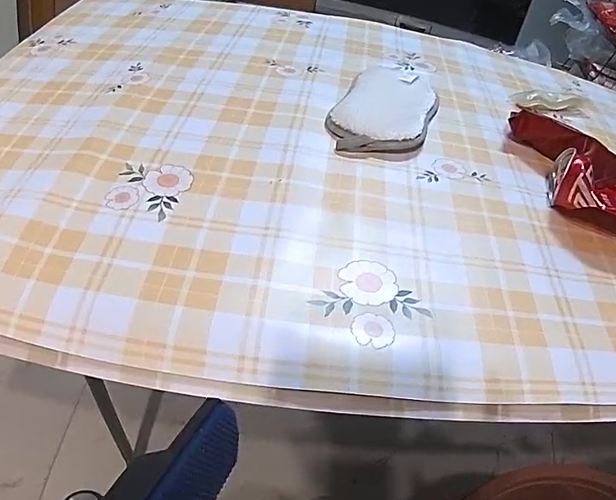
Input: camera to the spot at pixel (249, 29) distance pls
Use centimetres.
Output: 61 cm
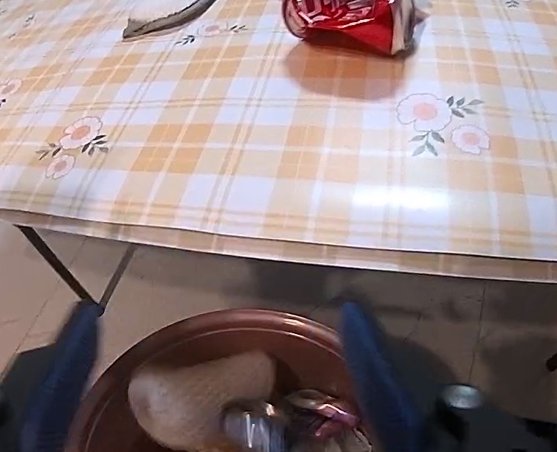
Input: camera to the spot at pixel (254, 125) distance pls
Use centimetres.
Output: 31 cm
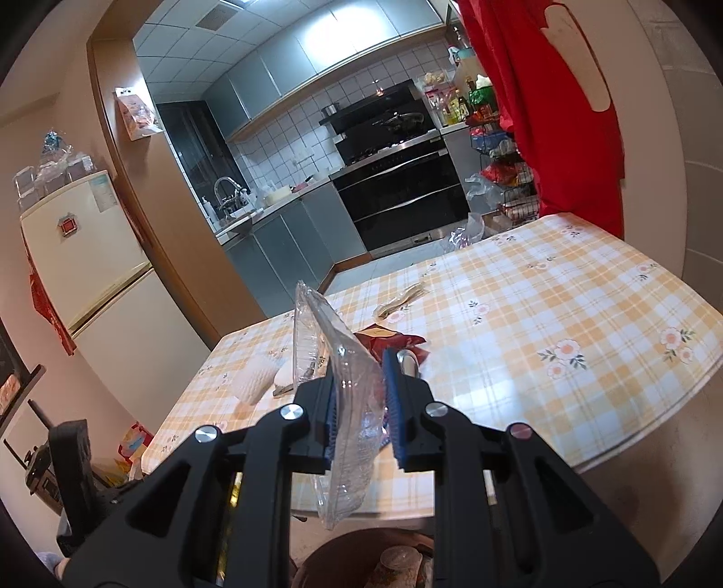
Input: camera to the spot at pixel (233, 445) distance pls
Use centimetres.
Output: 7 cm
